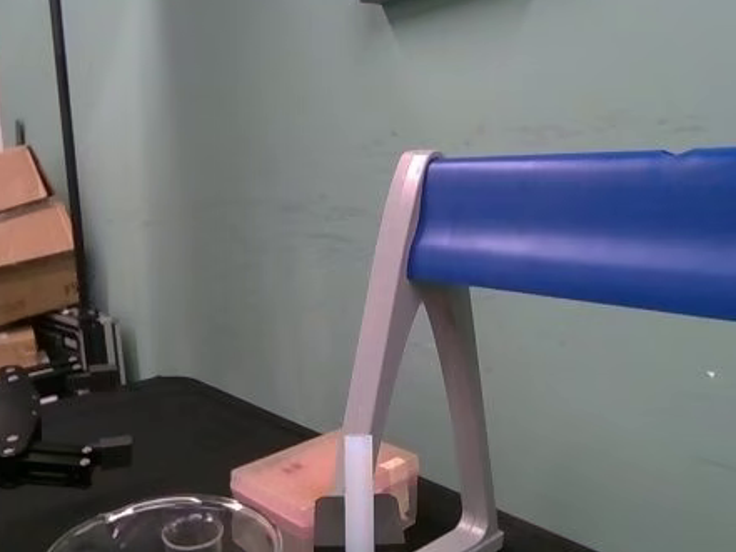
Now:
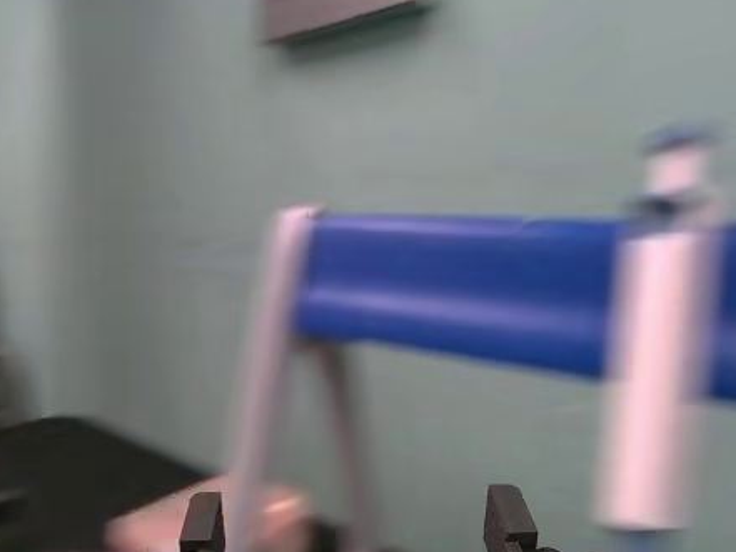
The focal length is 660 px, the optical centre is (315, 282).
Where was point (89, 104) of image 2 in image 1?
[189, 74]
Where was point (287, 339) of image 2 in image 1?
[405, 286]
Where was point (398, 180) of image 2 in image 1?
[507, 137]
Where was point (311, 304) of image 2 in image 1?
[430, 249]
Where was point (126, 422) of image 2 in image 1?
[226, 387]
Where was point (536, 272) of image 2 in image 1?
[693, 207]
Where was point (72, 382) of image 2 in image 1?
[175, 348]
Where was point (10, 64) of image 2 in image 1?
[114, 39]
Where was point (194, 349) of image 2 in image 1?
[293, 315]
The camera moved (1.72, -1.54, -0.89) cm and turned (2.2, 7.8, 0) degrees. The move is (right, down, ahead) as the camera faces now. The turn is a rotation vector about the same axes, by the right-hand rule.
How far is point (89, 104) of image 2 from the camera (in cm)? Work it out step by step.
Same point in image 1: (189, 74)
Lens distortion: small
With the camera's turn undone = (189, 74) rotated by (-2.2, -7.8, 0) degrees = (95, 95)
Disparity in y = 95 − 104 = -9 px, too small to triangulate
Depth by eye ≈ 126.8 cm
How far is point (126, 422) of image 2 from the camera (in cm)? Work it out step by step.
Same point in image 1: (226, 387)
Lens distortion: small
With the camera's turn undone = (226, 387) rotated by (-2.2, -7.8, 0) degrees = (131, 417)
Disparity in x = 131 − 126 = 5 px, too small to triangulate
Depth by eye ≈ 134.7 cm
